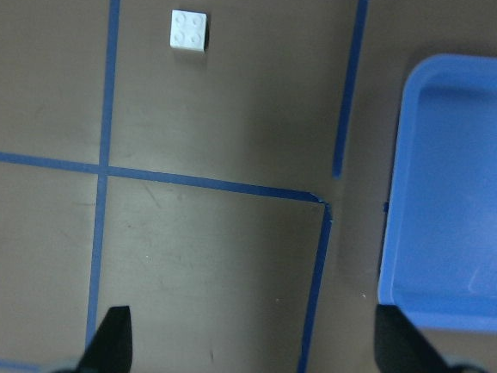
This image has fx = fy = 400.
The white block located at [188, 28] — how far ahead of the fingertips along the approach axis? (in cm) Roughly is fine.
Around 20 centimetres

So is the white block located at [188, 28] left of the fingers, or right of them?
Left

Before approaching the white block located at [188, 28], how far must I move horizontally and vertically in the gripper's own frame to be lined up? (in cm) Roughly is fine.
Left 4 centimetres; up 16 centimetres

